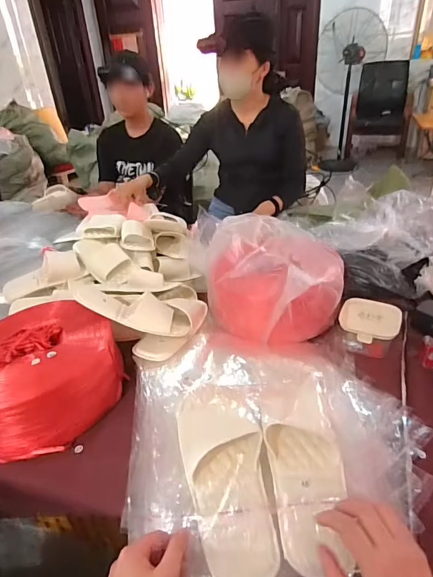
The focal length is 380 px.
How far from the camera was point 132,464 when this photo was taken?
555 millimetres

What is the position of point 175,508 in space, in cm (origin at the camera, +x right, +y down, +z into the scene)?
(-5.2, 28.4, 48.9)

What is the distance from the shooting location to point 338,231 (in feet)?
2.909

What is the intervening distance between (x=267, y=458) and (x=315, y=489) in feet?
0.238

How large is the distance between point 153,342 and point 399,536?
502 mm

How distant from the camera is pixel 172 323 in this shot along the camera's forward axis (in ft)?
2.555

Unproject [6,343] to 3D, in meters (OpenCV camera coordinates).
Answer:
(-0.369, 0.097, 0.667)

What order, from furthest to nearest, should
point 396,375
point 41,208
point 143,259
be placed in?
1. point 41,208
2. point 143,259
3. point 396,375

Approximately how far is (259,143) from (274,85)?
0.672 feet

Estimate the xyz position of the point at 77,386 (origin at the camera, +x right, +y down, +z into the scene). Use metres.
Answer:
(-0.230, 0.163, 0.628)

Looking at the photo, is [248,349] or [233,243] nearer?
[248,349]

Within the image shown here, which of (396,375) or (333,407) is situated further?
(396,375)

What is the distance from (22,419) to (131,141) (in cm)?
159.8

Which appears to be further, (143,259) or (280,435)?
(143,259)

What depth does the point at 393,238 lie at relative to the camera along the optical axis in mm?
896

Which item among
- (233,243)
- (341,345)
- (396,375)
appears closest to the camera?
(396,375)

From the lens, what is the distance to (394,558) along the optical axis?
0.360 metres

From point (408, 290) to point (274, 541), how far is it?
647 mm

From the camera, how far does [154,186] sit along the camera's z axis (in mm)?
1433

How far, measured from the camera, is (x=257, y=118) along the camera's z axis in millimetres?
1463

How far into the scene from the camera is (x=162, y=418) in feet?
1.936

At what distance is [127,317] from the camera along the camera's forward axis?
73.7 centimetres

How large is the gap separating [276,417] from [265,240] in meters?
0.506
